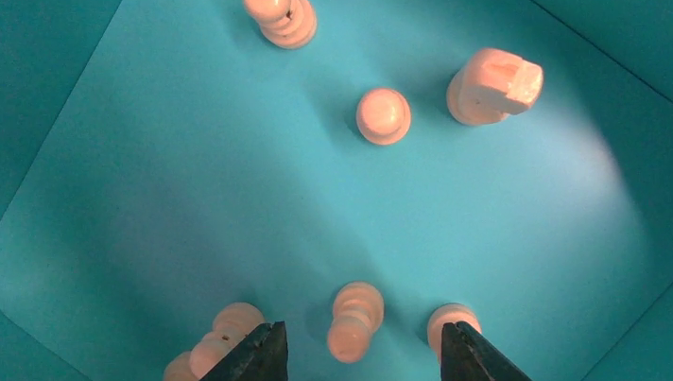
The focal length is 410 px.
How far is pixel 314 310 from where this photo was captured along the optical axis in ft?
0.435

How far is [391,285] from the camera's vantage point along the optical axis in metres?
0.128

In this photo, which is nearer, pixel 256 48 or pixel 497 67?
pixel 497 67

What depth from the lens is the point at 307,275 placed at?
0.131 meters

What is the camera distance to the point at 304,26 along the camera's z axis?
4.52 inches

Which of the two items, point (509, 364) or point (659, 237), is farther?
point (659, 237)

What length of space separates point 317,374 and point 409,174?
0.239 feet

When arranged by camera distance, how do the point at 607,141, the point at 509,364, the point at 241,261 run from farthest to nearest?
the point at 241,261, the point at 607,141, the point at 509,364

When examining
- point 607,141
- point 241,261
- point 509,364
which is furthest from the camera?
point 241,261

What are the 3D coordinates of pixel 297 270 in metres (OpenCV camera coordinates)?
(-0.012, 0.026, 0.132)

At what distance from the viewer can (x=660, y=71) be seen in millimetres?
101

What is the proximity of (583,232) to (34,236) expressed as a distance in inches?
7.07

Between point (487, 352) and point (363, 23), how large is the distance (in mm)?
93

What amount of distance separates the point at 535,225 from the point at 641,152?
0.035 m

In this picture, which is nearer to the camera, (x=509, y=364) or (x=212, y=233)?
(x=509, y=364)

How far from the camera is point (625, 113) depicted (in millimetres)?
111

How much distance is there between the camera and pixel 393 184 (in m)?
0.124

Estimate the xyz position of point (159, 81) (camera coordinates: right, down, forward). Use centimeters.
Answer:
(-5.6, -3.4, 13.1)

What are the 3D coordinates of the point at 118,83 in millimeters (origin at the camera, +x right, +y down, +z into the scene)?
(-69, -34, 133)

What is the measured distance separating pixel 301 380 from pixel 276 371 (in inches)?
2.20

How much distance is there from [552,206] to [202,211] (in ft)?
0.355

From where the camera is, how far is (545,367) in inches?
4.85

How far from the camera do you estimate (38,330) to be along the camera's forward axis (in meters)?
0.149
